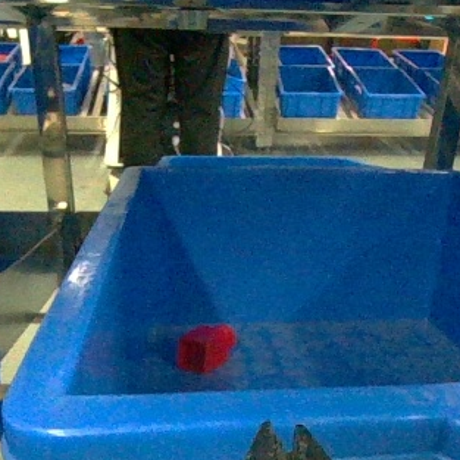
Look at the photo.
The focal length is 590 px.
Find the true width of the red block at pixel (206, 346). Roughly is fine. About 2 inches.
